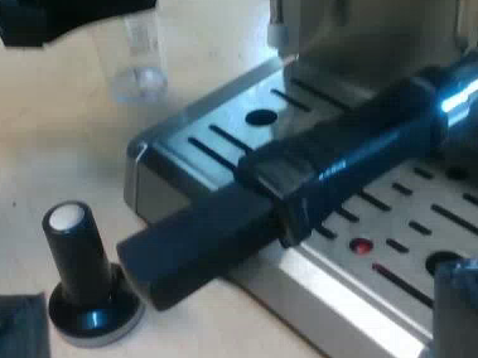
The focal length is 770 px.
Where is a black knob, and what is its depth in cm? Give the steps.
Position in the image: (93, 308)
Opposite edges: (44, 216), (113, 341)
Apparent size = √((113 - 44)² + (341 - 216)²) = 143 px
Physical size ≈ 7.5 cm
Distance = focal length · physical size / apparent size = 770 · 7.5 / 143 = 40.4 cm
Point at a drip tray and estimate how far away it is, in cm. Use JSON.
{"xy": [353, 289], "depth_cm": 33.8}
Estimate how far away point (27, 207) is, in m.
0.496
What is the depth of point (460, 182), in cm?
38.1
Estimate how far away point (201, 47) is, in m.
0.624
